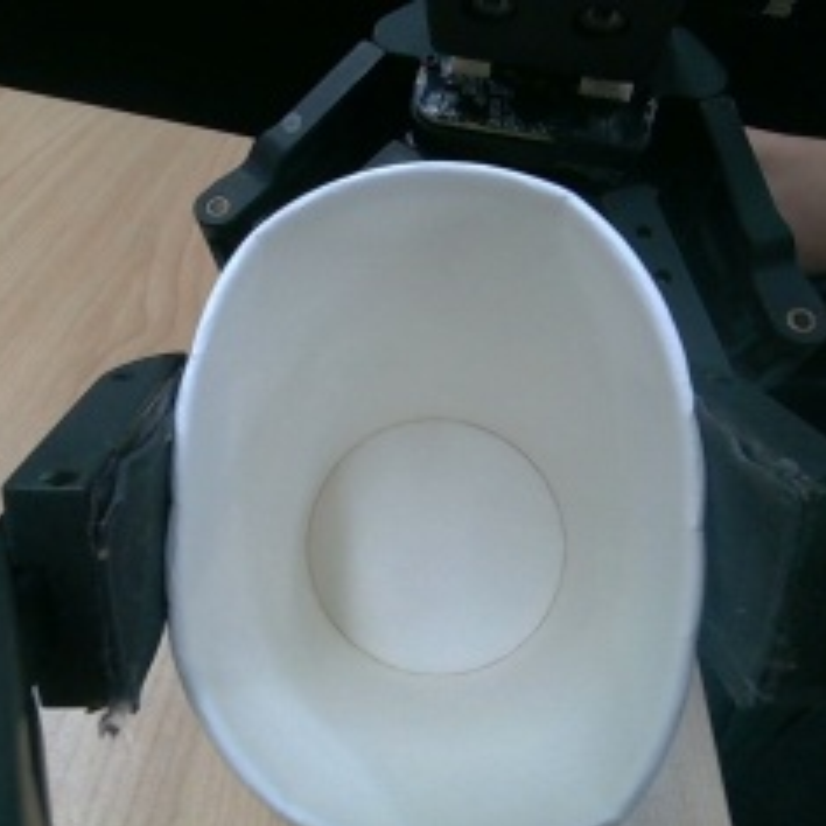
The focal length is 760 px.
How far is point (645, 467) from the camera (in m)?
0.098
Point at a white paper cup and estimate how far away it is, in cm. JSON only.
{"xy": [435, 516], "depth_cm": 11.5}
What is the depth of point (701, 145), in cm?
15.2
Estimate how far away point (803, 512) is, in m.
0.070
